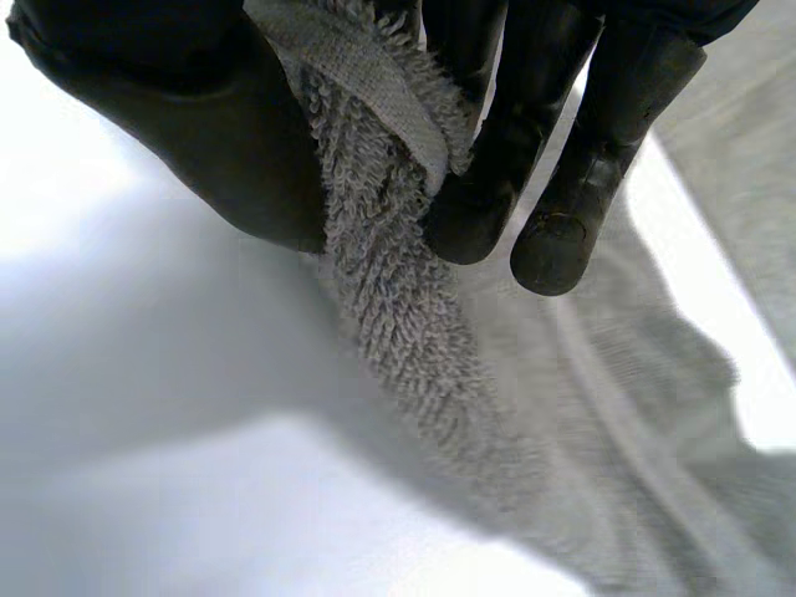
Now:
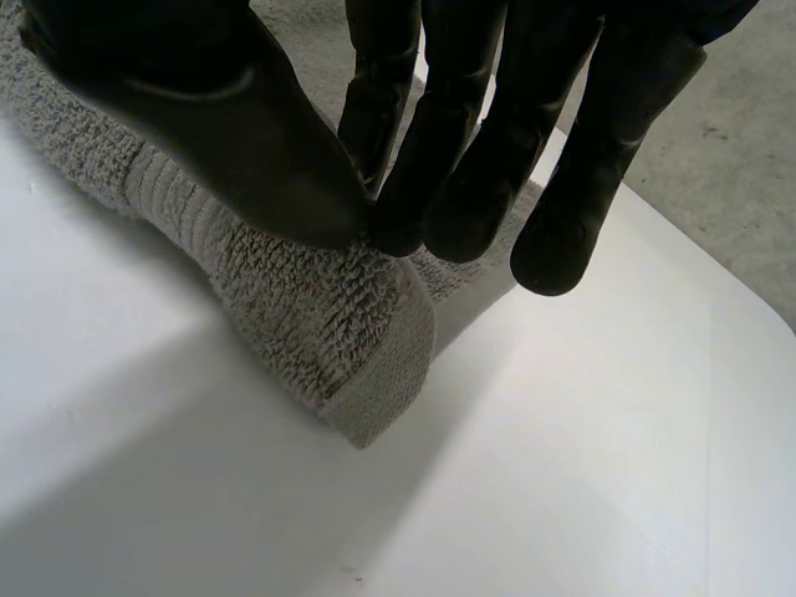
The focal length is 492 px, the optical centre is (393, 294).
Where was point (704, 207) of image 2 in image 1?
out of view
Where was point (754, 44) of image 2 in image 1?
out of view
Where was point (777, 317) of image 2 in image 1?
out of view
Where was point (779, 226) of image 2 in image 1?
out of view
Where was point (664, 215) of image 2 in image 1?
out of view
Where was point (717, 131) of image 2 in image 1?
out of view
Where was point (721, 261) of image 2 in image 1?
out of view
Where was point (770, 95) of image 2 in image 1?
out of view
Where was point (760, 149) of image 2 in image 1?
out of view
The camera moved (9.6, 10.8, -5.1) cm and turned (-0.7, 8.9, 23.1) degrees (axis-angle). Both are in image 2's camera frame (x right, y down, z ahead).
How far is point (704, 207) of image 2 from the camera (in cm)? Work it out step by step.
In image 1: out of view, so can't triangulate
Estimated depth ≈ 61.5 cm
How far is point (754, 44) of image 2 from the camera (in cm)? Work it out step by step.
In image 1: out of view, so can't triangulate
Estimated depth ≈ 53.9 cm
